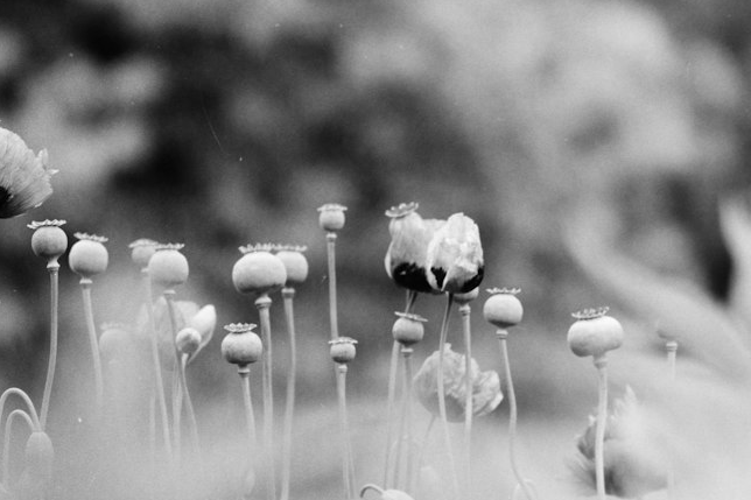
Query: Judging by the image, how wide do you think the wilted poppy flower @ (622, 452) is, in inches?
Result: 2.7in
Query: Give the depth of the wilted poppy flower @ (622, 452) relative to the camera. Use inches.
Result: 62.7in
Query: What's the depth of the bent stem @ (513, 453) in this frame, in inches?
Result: 59.6in
